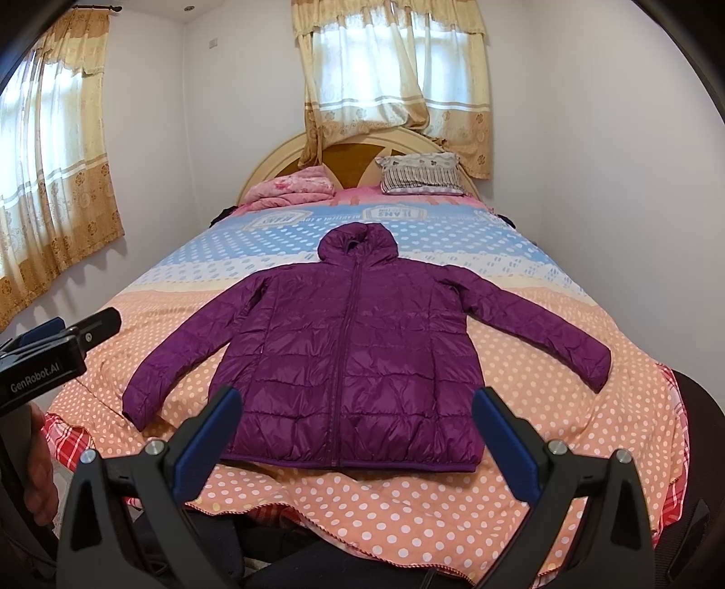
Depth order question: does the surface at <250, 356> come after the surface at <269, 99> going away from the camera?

No.

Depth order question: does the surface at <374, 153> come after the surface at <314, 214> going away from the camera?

Yes.

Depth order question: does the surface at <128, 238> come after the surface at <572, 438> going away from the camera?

Yes.

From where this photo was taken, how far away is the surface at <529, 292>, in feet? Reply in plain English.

Looks like 1.9 ft.

